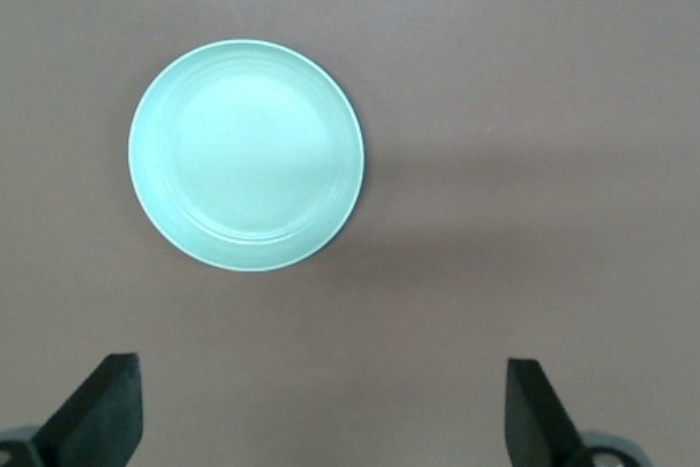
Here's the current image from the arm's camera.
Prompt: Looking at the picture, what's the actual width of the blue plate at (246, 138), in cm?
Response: 19.8 centimeters.

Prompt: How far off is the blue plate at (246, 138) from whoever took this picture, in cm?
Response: 53.8 centimeters.

